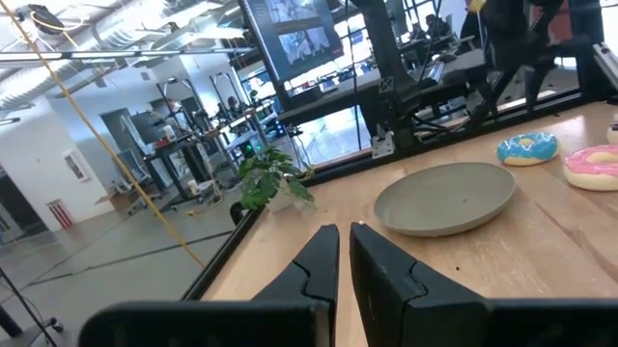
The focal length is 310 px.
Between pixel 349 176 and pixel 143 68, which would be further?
pixel 143 68

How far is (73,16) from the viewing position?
3.689 m

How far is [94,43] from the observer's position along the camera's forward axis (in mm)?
4056

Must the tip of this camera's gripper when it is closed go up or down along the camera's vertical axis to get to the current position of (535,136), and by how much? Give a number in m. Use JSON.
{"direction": "up", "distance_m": 0.083}

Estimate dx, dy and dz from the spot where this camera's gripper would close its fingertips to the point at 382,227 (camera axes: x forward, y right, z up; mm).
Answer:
(356, 96, -57)

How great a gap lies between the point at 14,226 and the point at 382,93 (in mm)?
6213

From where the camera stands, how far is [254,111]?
175.67 inches

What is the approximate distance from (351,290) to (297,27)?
1201mm

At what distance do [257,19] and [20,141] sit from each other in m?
5.290

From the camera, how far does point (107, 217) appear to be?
187.28 inches

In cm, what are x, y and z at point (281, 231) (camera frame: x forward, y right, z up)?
(58.9, -5.6, -10.3)

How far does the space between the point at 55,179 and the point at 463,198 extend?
5.932 meters

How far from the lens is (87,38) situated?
4.005 m

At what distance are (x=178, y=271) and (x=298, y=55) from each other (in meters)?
1.944

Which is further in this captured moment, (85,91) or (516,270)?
(85,91)

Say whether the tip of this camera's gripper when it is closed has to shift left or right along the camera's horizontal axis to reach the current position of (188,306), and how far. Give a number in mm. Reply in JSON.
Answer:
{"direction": "left", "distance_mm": 24}

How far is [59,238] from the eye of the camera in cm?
457.9

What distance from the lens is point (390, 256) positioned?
0.255 feet

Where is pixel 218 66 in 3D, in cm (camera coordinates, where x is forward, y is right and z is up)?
(484.9, -144.3, 172.9)

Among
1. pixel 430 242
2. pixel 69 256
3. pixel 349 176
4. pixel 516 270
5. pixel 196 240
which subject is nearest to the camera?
pixel 516 270

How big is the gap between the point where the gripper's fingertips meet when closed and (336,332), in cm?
24.8

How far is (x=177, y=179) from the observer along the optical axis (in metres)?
4.046

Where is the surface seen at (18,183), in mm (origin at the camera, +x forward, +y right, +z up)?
(4649, -4398, -101)

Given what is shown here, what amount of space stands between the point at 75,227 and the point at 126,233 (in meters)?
1.627

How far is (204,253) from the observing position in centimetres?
253.5

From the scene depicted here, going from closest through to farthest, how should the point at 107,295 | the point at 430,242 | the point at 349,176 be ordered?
the point at 430,242, the point at 349,176, the point at 107,295

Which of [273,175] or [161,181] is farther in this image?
[161,181]
